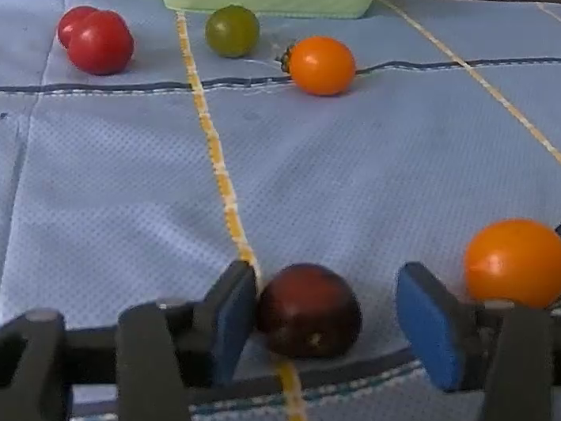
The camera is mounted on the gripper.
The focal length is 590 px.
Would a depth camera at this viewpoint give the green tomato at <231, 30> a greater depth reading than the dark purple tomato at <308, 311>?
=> yes
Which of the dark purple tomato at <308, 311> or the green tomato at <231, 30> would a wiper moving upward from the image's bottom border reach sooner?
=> the dark purple tomato
